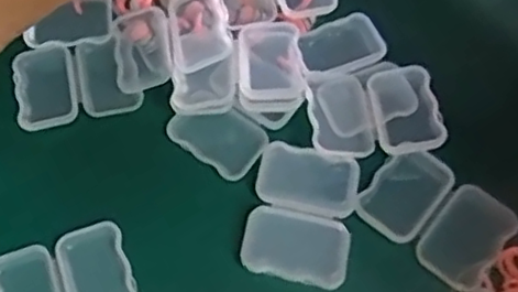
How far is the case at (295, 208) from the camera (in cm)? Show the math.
Opposite edges: (315, 150), (286, 280)
True size ≈ 7.4 cm
Size in the image = √((315 − 286)² + (280 − 150)²) = 133 px
Focal length ≈ 700 px
Depth = focal length × true size ÷ size in the image = 700 × 7.4 ÷ 133 = 38.9 cm
